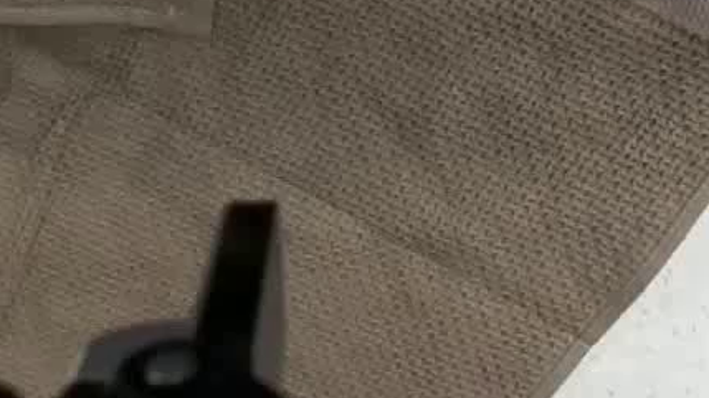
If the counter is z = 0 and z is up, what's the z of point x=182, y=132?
Around 0 millimetres.
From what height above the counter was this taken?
Around 455 millimetres.
